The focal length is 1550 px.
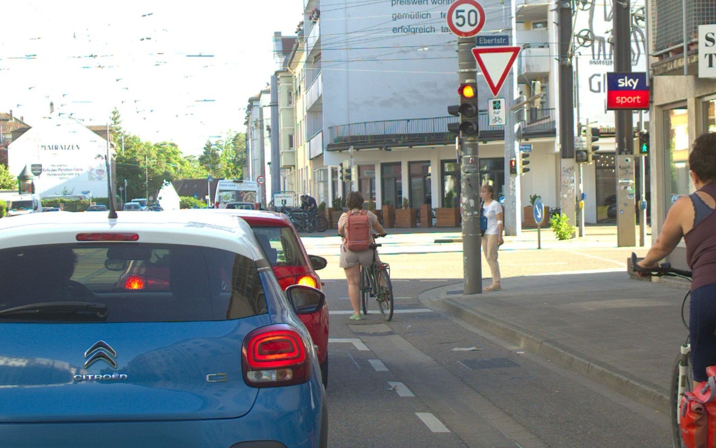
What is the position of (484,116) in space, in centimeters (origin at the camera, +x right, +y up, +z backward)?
(603, 511, -7443)

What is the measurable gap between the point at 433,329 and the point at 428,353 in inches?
107

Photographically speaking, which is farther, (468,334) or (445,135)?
(445,135)

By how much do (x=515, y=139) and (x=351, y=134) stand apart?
1159cm

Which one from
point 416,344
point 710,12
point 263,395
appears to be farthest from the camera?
point 710,12

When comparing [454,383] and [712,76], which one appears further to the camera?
[712,76]

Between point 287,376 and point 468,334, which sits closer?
point 287,376

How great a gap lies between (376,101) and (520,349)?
58.4 m

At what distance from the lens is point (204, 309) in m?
5.59

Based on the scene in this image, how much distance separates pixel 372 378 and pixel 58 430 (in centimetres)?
826

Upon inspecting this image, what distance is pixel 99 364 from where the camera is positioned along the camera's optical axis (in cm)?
556

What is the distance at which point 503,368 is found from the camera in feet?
46.7

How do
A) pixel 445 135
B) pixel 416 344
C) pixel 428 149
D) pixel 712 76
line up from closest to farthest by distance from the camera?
pixel 416 344, pixel 712 76, pixel 445 135, pixel 428 149

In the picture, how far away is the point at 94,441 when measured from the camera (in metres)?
5.51

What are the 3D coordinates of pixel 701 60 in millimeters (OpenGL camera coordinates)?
(4241, 2010, -19276)

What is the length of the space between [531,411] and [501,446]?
4.95 ft

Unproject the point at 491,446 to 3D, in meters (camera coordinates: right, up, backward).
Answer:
(0.85, -1.41, -9.92)

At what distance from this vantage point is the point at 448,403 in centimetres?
1212

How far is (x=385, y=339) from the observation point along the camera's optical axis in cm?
1800

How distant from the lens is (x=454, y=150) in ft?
231

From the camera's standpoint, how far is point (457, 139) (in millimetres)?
66353

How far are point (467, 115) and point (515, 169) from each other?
6777 millimetres

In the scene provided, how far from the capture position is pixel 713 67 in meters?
17.8
